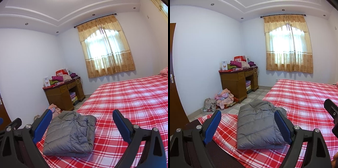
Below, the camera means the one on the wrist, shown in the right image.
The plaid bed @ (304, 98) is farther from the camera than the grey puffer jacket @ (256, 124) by 34.1 cm.
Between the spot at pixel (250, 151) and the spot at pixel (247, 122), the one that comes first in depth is the spot at pixel (250, 151).
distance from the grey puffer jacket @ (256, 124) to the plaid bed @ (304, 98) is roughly 62.0 cm
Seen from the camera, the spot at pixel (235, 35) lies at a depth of 227.5 cm.
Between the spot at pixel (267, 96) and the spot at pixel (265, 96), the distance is 2.8 cm.
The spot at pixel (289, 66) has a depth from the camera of 215.0 cm.
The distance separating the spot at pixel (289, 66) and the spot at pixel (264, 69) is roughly 84.2 cm.
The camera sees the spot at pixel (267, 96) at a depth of 80.6 cm.
